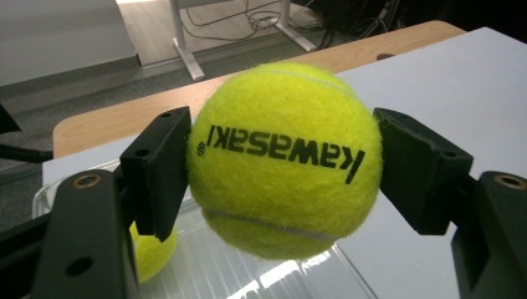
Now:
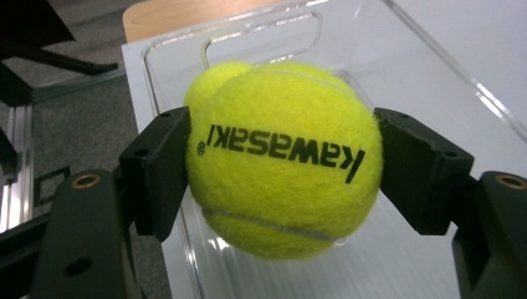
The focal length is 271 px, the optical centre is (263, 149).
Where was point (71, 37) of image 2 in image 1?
[17, 128]
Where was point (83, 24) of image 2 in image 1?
[35, 112]
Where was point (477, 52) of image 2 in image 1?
hidden
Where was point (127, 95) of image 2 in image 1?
hidden
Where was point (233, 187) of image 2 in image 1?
moved
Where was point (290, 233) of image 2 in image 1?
moved
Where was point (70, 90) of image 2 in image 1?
[8, 179]
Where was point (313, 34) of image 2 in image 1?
hidden
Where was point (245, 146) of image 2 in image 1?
moved
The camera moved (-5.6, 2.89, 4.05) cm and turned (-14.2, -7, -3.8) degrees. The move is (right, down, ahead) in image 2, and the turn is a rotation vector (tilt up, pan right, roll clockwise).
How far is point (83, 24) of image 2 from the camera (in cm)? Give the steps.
In image 1: (35, 112)
Lens distortion: small
With the camera's turn undone = (35, 112) rotated by (14.2, 7, 3.8) degrees = (78, 32)
Parallax in y = 32 - 24 = 8 px, too small to triangulate
Depth by eye ≈ 133.1 cm
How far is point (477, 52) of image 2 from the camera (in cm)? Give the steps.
In image 1: hidden, so can't triangulate
Depth by eye ≈ 24.7 cm
